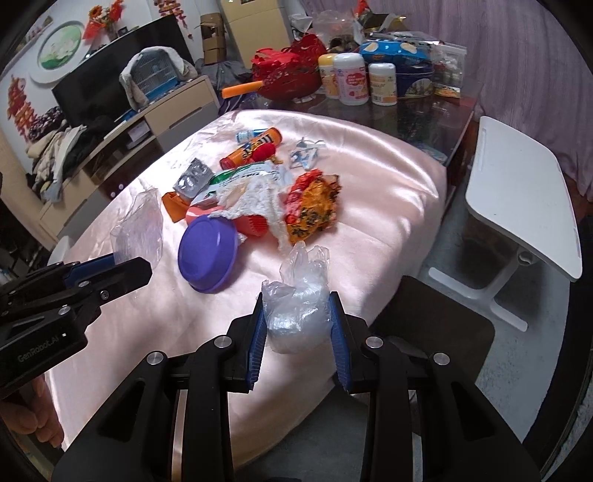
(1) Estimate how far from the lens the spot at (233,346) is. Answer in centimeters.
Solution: 7.5
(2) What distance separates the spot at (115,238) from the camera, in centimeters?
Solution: 11.6
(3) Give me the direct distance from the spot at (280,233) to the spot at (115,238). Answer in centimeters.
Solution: 12.3
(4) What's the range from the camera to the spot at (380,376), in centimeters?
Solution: 5.8
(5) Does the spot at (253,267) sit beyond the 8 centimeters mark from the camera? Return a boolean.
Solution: True
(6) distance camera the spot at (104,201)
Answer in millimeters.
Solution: 1076
